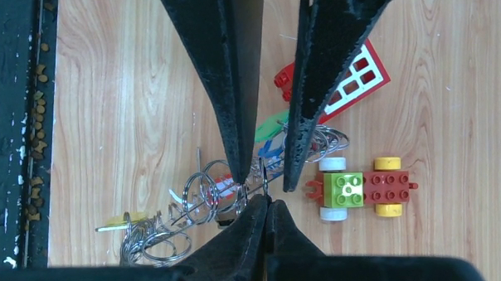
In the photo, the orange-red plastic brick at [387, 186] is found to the right of the gripper.
